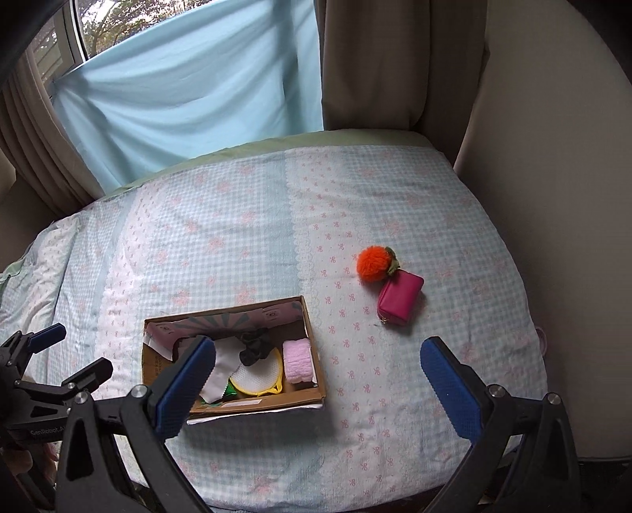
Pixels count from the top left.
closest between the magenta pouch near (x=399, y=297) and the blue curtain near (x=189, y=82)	magenta pouch
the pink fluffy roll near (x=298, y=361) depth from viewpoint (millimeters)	385
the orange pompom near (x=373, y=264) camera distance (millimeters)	454
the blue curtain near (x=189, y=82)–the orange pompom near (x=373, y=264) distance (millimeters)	995
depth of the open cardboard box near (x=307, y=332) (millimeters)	361
